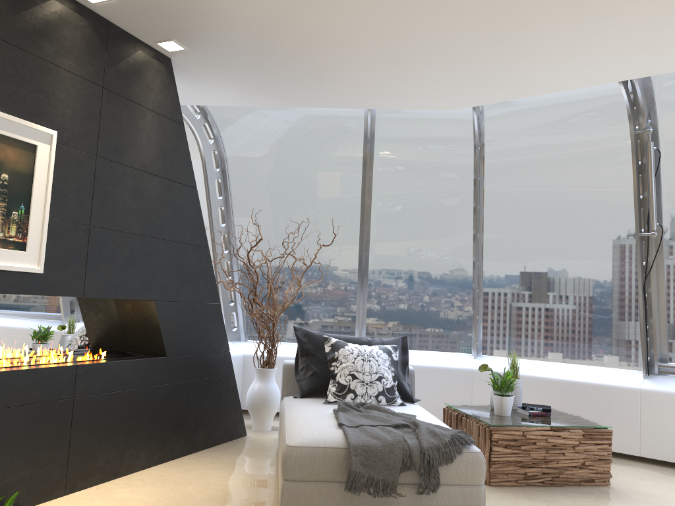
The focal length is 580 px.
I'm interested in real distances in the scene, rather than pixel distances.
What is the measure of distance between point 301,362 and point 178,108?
223 centimetres

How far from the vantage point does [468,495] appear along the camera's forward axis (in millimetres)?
3269

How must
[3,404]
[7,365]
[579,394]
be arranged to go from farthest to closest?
1. [579,394]
2. [7,365]
3. [3,404]

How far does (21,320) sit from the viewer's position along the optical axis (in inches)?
140

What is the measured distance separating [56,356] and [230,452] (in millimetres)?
1647

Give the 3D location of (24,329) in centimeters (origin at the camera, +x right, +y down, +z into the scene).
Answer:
(-192, 47, 357)

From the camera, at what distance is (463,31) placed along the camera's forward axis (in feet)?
11.7

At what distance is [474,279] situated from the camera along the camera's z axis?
604 centimetres

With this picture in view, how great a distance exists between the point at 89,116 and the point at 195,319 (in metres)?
1.70

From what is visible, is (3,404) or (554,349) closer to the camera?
(3,404)

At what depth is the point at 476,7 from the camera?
10.8 ft

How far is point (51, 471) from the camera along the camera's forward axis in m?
3.33

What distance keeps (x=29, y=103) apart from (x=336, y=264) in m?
3.79

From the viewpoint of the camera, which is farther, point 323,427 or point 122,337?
point 122,337

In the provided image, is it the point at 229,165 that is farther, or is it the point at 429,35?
the point at 229,165

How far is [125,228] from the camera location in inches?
151

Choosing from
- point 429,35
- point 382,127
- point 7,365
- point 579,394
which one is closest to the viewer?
point 7,365

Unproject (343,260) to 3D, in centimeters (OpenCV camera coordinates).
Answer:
(6, 8, 643)

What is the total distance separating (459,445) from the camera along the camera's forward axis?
10.9 feet

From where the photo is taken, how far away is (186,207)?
14.4 ft

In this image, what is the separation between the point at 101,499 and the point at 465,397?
3.69 m

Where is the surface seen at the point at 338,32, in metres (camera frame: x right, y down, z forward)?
(0.01, -1.38, 3.67)

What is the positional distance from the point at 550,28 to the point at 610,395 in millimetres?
3311
